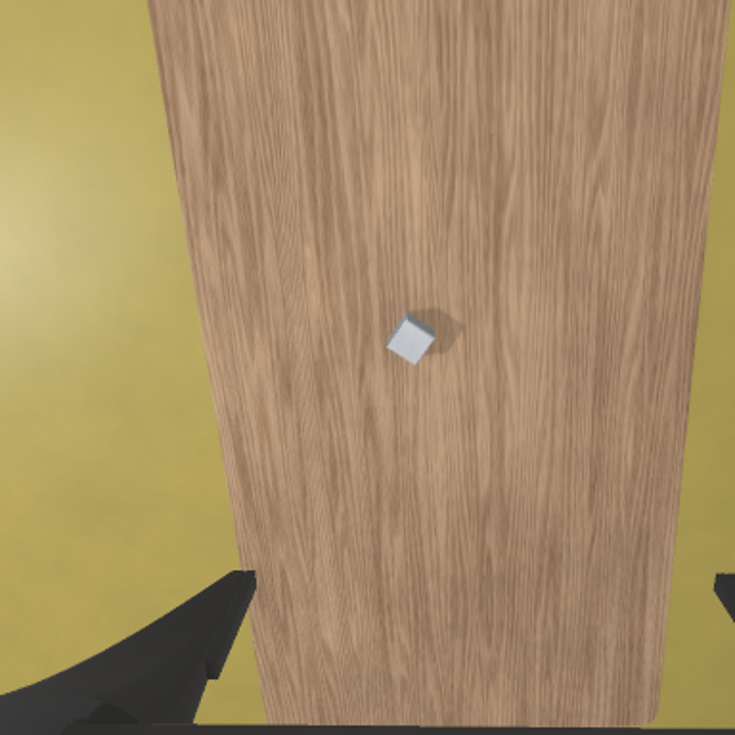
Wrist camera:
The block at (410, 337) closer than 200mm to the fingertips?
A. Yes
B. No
B
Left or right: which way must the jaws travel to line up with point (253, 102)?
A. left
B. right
A
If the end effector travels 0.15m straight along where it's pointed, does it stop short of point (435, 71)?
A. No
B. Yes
B
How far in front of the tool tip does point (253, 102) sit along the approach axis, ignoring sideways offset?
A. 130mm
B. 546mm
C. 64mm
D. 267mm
D
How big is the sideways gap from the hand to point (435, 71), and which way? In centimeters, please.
1.1cm left
